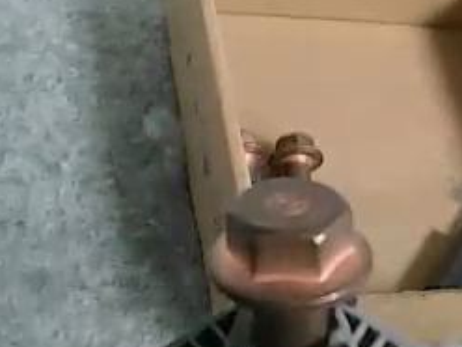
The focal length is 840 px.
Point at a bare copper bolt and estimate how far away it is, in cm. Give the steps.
Pixel: (297, 157)
Endpoints: (272, 155), (323, 155)
Size in the image = 323 − 272 = 51 px
Physical size ≈ 1.9 cm
Distance = focal length × physical size / size in the image = 840 × 1.9 / 51 = 31.3 cm
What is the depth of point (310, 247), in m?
0.108
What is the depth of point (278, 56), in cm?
35.6
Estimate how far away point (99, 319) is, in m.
0.271
